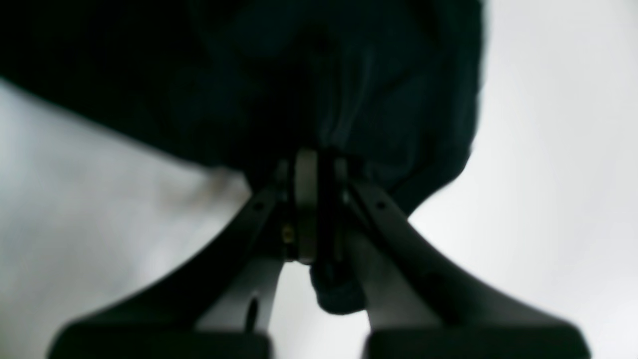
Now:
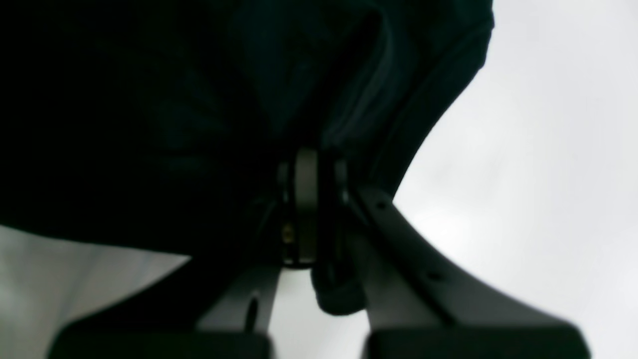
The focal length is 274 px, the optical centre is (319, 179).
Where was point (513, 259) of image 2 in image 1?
hidden
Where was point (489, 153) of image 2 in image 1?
hidden
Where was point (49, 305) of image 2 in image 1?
out of view
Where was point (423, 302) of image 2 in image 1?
on the gripper
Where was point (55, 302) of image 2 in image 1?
out of view
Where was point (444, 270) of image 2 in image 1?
on the gripper
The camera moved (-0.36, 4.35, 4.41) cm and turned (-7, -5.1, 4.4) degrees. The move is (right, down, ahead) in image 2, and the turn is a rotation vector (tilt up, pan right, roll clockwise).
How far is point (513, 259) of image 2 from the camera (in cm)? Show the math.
Same point in image 1: hidden, so can't triangulate
Depth ≈ 18.5 cm
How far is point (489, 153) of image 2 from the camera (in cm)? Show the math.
Same point in image 1: hidden, so can't triangulate
Depth ≈ 17.5 cm
